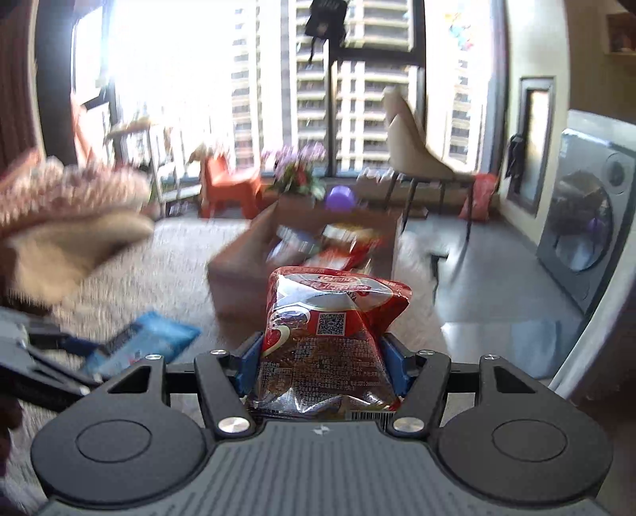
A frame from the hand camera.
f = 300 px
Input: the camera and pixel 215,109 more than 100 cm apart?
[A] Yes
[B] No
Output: [A]
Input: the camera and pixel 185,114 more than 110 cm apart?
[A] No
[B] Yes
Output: [B]
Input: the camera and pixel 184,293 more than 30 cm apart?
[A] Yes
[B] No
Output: [A]
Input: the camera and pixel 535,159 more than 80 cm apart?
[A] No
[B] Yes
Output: [B]
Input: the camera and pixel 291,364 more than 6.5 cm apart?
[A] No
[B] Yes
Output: [B]
